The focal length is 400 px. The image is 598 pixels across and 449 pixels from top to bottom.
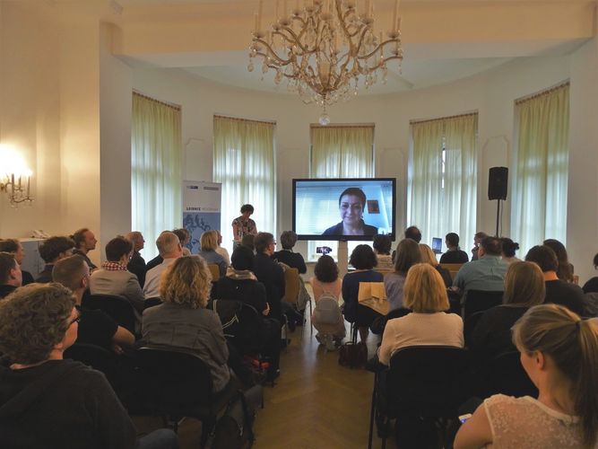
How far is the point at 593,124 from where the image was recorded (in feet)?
15.4

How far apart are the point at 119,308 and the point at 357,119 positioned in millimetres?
6950

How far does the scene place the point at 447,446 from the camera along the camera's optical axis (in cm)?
195

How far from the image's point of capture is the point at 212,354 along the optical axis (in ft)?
6.86

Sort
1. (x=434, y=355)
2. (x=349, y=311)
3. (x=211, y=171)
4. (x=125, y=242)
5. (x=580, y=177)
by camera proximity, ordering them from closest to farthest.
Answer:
1. (x=434, y=355)
2. (x=125, y=242)
3. (x=349, y=311)
4. (x=580, y=177)
5. (x=211, y=171)

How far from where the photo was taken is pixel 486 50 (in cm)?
520

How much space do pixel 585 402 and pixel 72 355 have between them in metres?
1.96

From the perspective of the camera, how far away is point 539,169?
20.3 ft

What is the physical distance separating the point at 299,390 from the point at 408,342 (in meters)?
1.42

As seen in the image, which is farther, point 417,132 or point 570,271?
point 417,132

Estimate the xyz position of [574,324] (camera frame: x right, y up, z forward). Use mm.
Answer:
(715, -260, 1045)

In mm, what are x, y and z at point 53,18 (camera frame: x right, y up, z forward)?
(-3079, 2579, 5039)

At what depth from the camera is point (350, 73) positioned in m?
3.73

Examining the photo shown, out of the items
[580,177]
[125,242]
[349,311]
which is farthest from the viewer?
[580,177]

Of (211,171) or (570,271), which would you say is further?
(211,171)

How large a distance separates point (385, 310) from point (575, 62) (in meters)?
4.29

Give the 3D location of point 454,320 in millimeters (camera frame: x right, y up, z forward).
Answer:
(829, -510, 2148)

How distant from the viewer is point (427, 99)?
8.03 m

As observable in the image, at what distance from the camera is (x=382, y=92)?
8.28 meters

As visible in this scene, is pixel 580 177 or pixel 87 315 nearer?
pixel 87 315

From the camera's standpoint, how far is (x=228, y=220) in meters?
8.12

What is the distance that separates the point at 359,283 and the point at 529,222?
414cm

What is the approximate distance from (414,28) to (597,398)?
4.97 m
